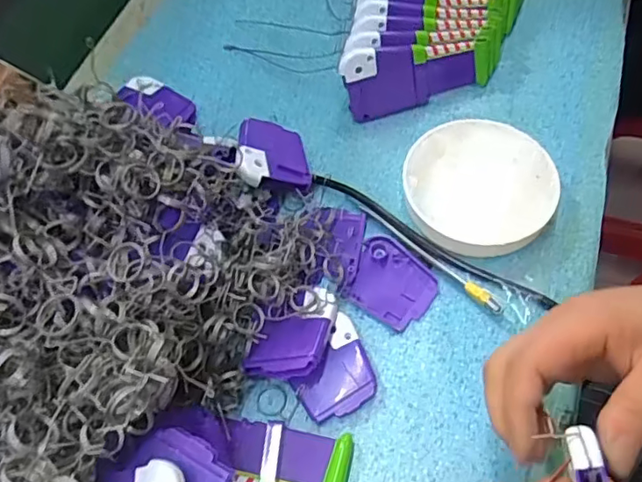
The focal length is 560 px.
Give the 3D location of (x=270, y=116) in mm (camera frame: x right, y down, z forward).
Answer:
(-39, -100, 468)

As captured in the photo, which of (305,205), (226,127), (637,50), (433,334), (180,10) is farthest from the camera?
(637,50)

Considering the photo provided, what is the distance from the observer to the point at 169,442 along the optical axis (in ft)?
0.906

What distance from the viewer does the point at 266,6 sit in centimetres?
52.8

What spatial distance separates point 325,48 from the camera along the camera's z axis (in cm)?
47.6

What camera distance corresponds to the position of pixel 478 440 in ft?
1.039

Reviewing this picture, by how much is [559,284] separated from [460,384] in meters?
0.099

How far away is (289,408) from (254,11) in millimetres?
361

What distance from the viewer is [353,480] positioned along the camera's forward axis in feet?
1.030

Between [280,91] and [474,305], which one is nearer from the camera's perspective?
[474,305]

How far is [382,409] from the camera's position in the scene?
33.4 centimetres

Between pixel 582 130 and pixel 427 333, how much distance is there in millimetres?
215

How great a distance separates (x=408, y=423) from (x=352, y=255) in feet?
0.390

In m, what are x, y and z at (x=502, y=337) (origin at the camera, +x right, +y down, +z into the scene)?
(0.118, 0.063, 0.347)

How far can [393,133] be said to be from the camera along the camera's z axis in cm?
44.4

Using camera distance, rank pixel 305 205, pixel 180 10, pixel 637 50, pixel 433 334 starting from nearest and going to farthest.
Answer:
pixel 433 334 < pixel 305 205 < pixel 180 10 < pixel 637 50

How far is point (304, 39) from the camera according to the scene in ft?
1.611

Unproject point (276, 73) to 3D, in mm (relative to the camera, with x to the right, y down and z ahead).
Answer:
(-34, -138, 483)

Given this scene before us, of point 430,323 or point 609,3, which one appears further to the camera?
point 609,3

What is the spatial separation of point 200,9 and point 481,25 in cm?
25.4

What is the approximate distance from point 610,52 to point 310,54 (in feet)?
0.852

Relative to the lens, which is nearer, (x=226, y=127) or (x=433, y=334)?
(x=433, y=334)

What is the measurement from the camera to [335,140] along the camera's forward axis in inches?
17.60
